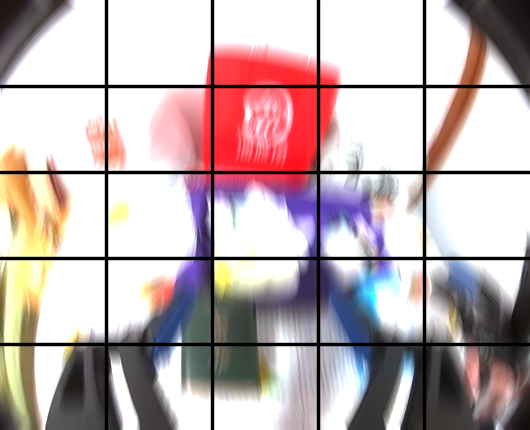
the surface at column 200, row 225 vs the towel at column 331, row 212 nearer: the surface at column 200, row 225
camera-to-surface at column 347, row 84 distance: 37cm
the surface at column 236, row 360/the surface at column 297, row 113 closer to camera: the surface at column 236, row 360
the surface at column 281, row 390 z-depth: 20cm
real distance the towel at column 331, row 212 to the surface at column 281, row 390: 34cm
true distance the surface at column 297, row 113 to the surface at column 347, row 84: 21cm
